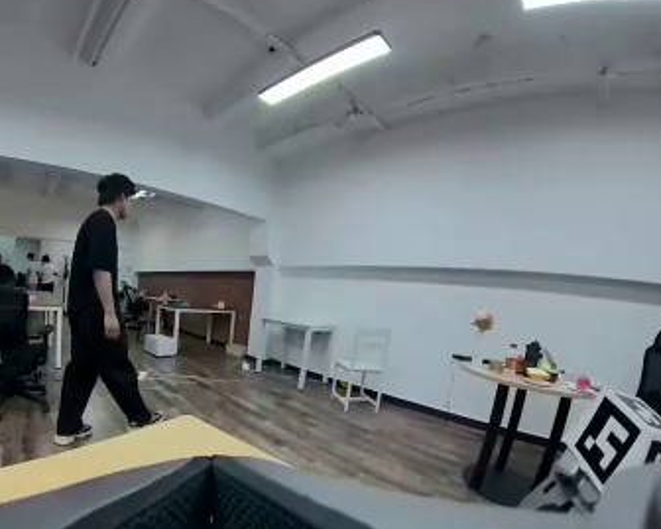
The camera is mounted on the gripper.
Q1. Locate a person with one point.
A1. (99, 315)

